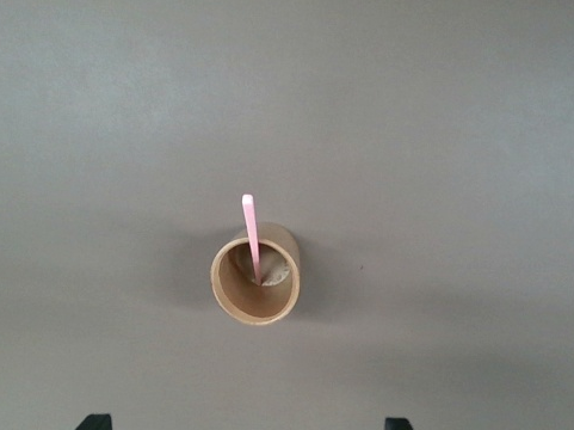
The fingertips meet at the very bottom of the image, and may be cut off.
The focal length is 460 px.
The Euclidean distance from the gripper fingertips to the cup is 12 inches.
